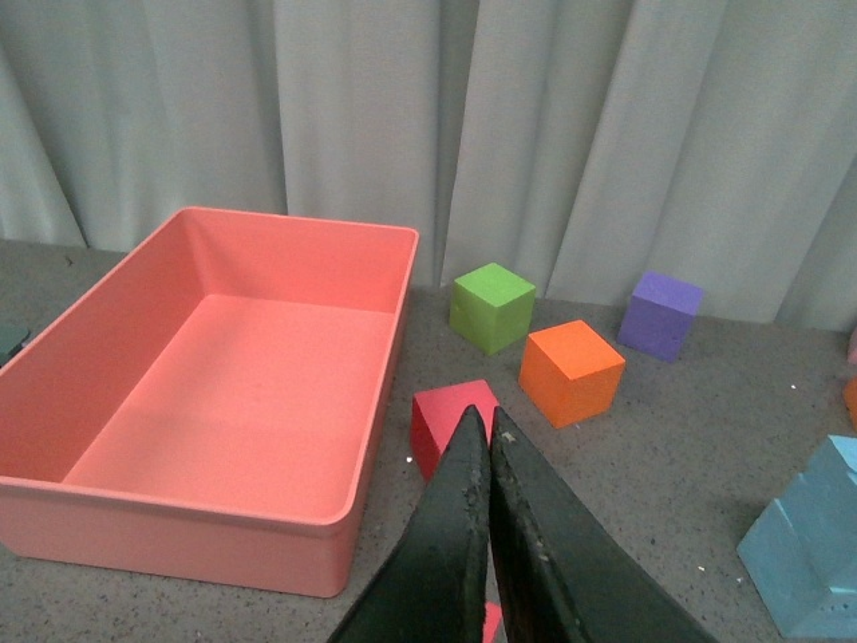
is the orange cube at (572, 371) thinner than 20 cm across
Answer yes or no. Yes
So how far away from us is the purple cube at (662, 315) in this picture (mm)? Its depth is about 537 mm.
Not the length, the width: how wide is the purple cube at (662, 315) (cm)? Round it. Roughly 6 cm.
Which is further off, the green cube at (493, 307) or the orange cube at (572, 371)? The green cube is further.
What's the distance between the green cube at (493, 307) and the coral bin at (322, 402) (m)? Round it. Around 0.18 m.
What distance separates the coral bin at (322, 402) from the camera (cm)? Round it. It's about 48 cm away.
